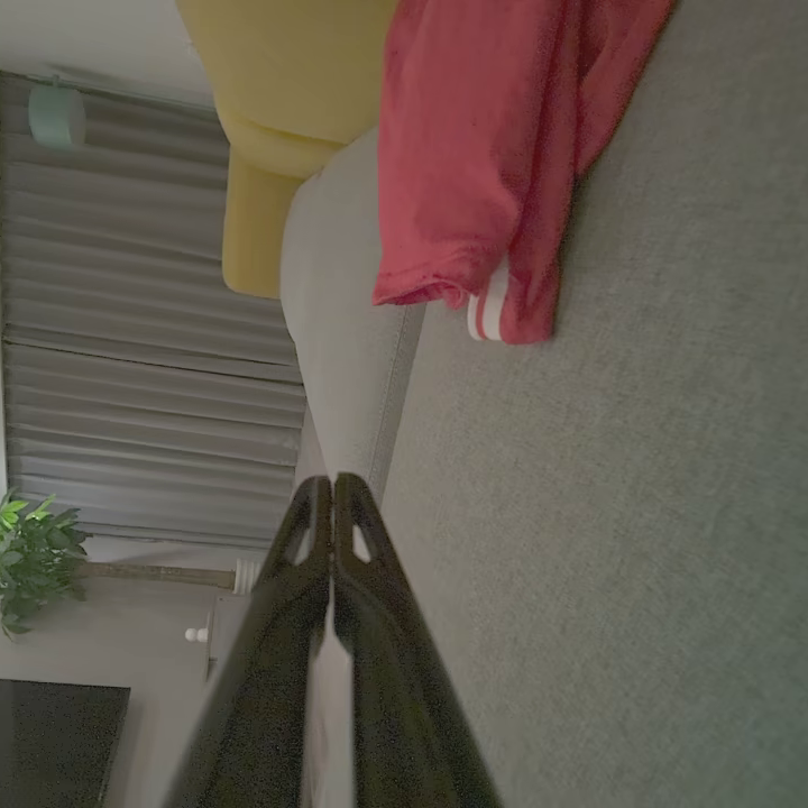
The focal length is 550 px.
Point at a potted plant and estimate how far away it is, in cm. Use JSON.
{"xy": [29, 557], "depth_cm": 322.8}
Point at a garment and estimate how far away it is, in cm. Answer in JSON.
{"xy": [484, 157], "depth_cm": 19.9}
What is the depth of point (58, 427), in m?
3.824
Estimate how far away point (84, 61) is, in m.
2.385
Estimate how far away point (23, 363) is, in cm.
363.8
